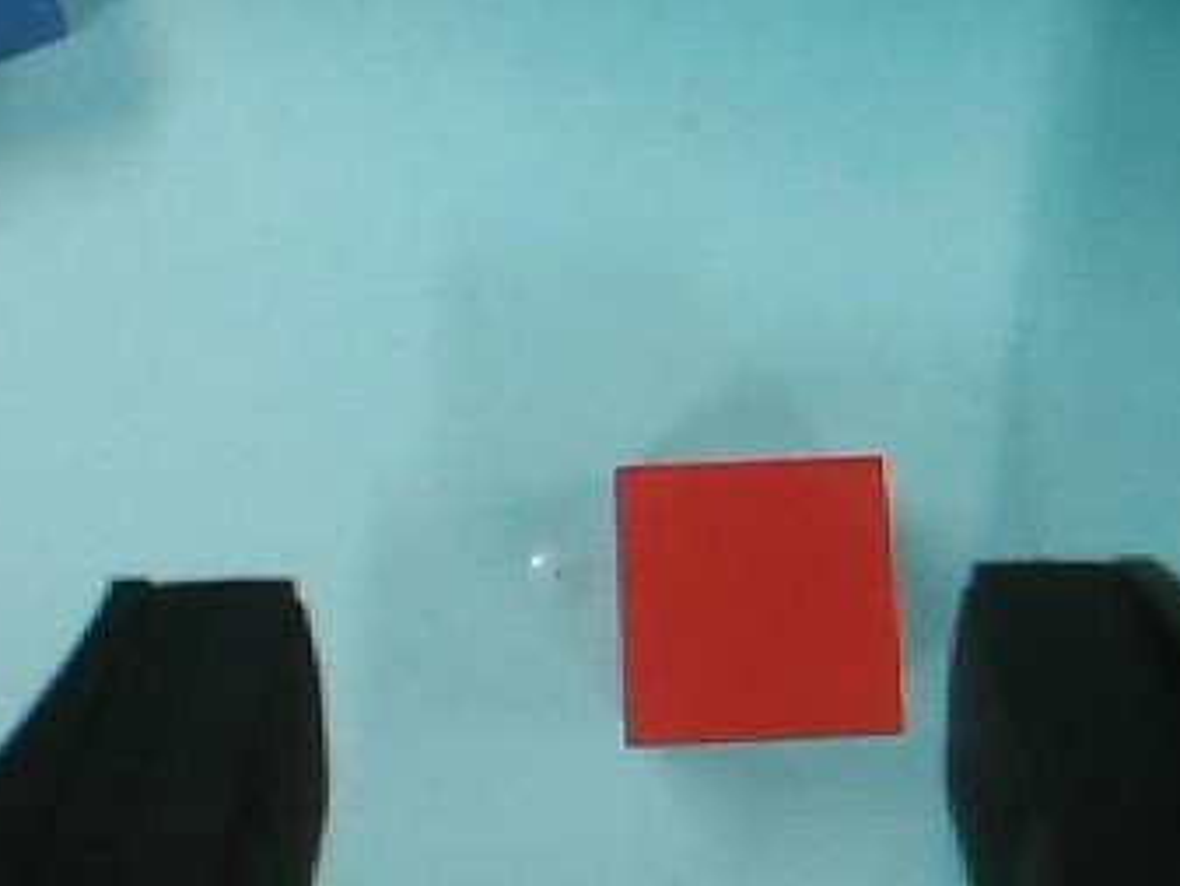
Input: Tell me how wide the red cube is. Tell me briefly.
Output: 3.4 cm or so.
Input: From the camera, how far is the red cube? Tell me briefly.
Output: 21.9 cm.
